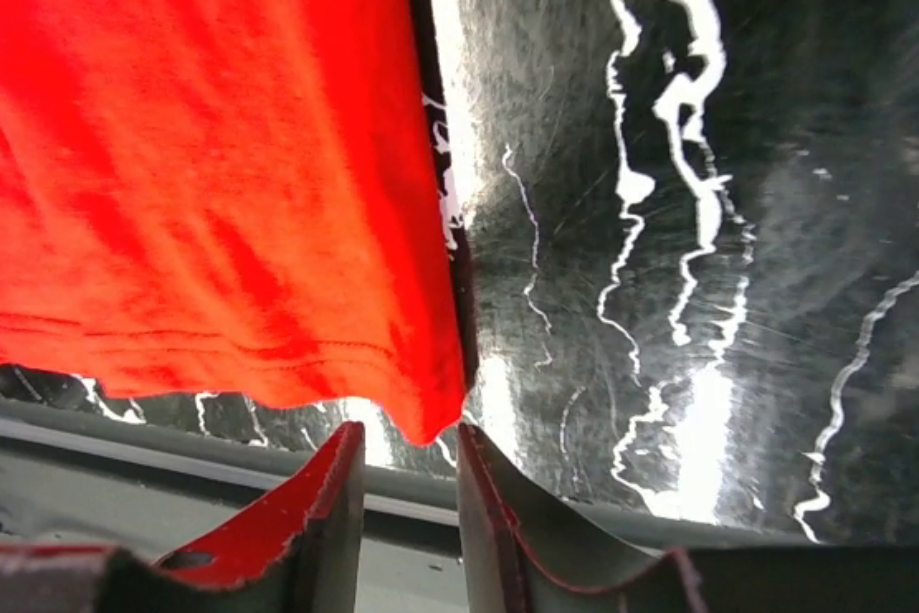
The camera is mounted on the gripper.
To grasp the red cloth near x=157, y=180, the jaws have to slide left.
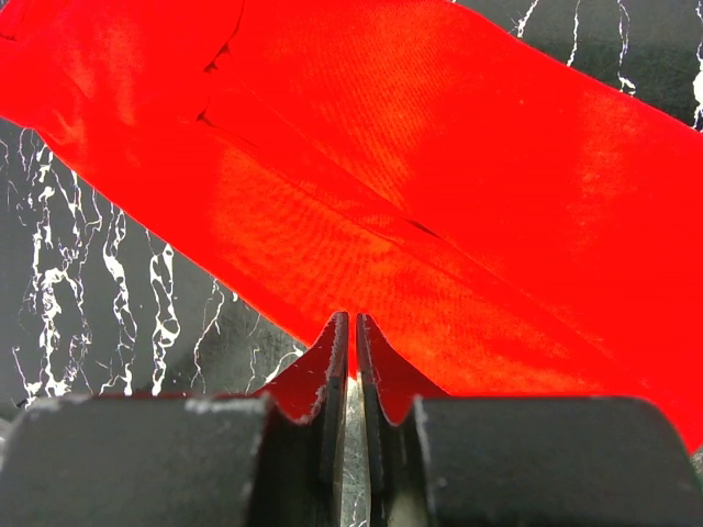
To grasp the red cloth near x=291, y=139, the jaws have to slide left.
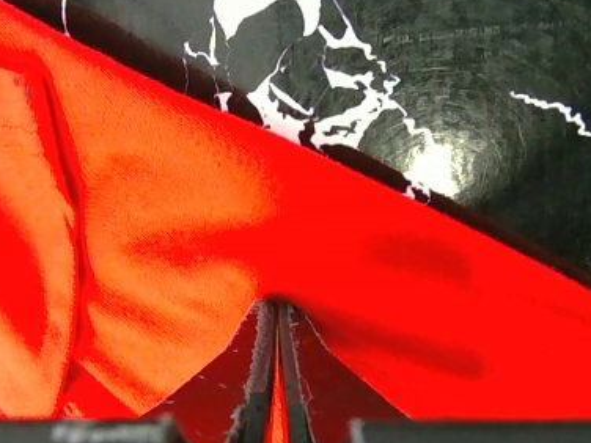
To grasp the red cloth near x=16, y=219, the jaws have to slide left.
